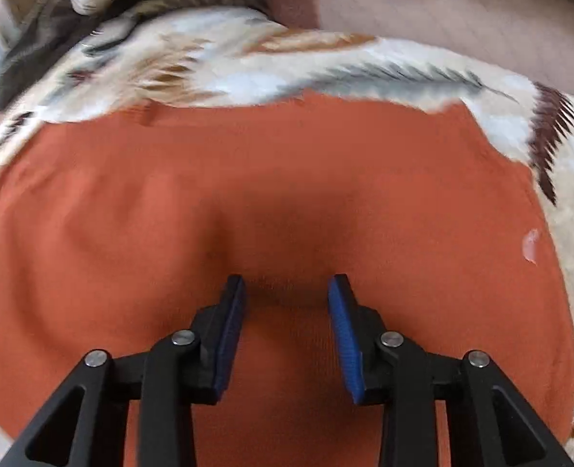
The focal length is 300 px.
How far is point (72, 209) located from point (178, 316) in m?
0.120

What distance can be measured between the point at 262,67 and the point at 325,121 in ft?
0.398

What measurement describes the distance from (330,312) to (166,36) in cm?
38.0

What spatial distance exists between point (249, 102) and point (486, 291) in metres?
0.215

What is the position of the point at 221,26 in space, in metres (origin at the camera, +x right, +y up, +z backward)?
(-0.085, 0.265, -0.309)

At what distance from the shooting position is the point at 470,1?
0.698 feet

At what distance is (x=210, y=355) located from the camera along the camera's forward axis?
75 mm

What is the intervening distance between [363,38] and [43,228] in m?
0.367

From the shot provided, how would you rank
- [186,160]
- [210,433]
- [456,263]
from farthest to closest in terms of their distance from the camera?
[186,160]
[456,263]
[210,433]

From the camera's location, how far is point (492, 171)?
0.151 m

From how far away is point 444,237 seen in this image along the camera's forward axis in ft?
0.457

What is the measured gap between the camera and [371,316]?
0.305 feet

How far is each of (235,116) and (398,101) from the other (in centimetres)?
13.1

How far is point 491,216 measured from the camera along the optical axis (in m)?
0.139

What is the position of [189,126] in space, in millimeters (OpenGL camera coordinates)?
(-78, 83, -215)

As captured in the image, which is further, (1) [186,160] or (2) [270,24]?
(2) [270,24]

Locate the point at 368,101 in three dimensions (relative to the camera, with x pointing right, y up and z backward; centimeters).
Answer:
(5.7, 9.1, -18.6)

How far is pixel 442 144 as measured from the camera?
0.167 m

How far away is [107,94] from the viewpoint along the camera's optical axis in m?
0.268

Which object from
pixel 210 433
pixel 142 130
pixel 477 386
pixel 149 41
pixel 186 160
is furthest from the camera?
pixel 149 41

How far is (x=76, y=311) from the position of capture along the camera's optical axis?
12.5cm

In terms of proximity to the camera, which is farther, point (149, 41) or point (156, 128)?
point (149, 41)
